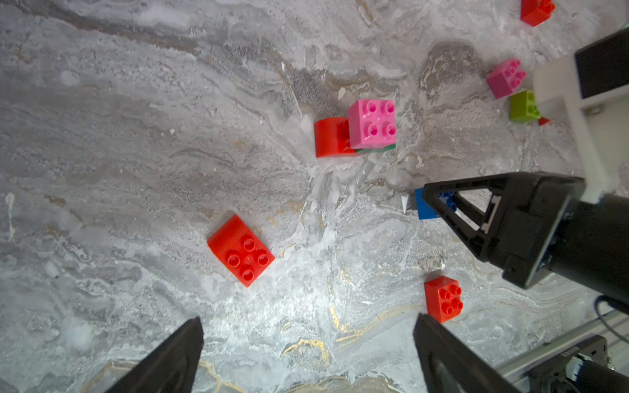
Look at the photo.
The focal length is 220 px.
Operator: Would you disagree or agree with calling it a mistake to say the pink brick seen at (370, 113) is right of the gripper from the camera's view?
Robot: disagree
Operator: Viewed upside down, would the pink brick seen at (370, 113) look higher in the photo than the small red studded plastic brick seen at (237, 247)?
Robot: no
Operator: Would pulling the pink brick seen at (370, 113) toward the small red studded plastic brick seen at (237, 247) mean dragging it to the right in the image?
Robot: no
